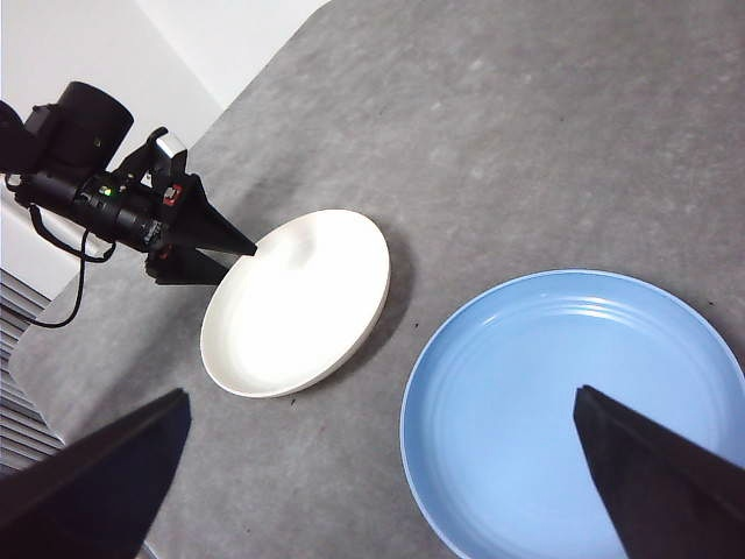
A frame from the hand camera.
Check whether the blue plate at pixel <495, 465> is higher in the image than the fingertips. No.
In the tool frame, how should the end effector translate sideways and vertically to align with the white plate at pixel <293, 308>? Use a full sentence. Aligning the claw with the white plate at pixel <293, 308> in gripper coordinates takes 3.3 inches left and 5.3 inches down.
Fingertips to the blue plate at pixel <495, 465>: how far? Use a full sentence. The gap between the jaw tips and the blue plate at pixel <495, 465> is about 9.1 inches.
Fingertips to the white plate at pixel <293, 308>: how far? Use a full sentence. The gap between the jaw tips and the white plate at pixel <293, 308> is about 15.1 inches.
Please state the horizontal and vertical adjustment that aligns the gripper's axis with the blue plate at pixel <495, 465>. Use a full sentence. To center the blue plate at pixel <495, 465> on the tool axis, the gripper moves 2.7 inches right and 6.1 inches down.
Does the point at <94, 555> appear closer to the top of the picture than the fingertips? No.
